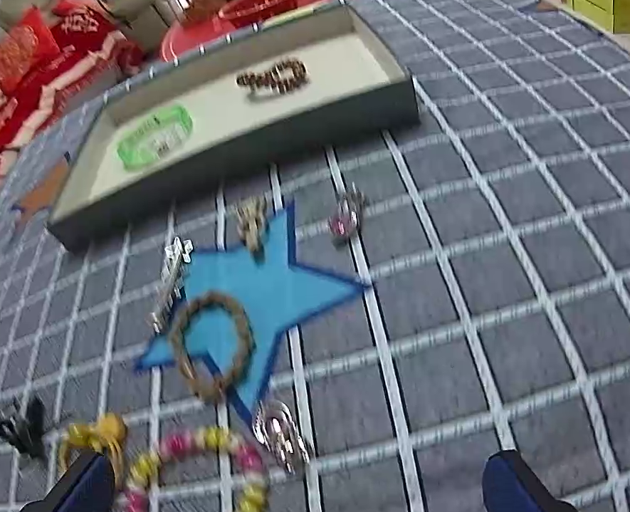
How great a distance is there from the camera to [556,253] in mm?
193

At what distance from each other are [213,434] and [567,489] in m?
0.152

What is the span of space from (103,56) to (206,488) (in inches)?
88.36

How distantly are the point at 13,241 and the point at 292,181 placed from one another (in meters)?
0.328

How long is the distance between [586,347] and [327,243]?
14.3 cm

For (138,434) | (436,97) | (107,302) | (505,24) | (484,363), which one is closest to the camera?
(484,363)

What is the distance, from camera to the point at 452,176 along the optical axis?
24.5cm

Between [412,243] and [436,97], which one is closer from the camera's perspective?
[412,243]

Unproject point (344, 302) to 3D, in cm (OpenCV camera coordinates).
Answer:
(1.4, 2.2, 21.1)

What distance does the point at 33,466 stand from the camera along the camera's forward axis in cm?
20.3

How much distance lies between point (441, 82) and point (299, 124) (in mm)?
125

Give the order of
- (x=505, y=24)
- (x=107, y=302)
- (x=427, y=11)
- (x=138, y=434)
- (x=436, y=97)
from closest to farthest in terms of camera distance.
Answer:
1. (x=138, y=434)
2. (x=107, y=302)
3. (x=436, y=97)
4. (x=505, y=24)
5. (x=427, y=11)

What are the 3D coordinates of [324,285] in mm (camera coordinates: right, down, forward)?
(5, 15, 222)

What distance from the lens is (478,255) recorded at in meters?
0.205

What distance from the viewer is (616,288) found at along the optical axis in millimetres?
171

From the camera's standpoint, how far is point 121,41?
2046 mm

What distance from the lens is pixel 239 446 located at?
17.4 centimetres

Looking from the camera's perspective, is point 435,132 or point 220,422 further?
point 435,132

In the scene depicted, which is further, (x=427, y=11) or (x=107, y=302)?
(x=427, y=11)

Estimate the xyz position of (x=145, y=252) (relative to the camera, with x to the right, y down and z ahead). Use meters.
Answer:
(-0.116, -0.005, 0.288)

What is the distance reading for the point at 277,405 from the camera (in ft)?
0.612

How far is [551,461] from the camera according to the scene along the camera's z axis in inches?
5.30

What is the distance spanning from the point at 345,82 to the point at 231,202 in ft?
0.492
